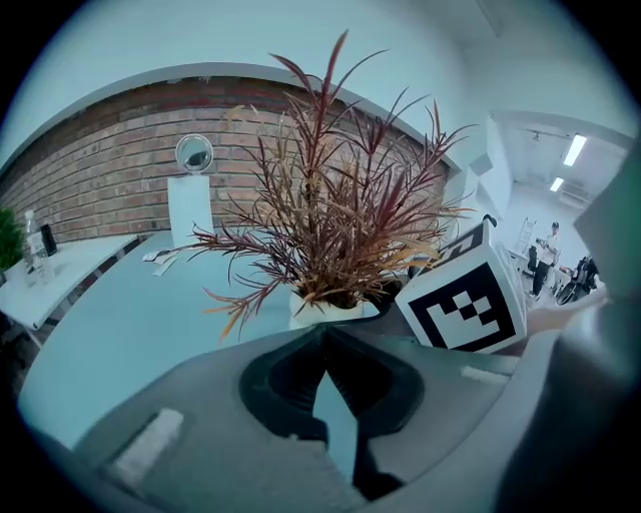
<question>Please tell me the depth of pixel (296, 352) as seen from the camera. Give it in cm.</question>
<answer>7.1</answer>
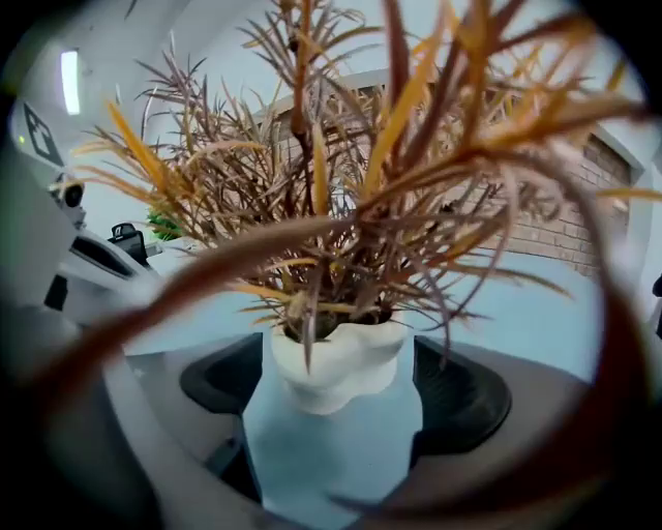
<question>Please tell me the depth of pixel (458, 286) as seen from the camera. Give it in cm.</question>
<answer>22.6</answer>
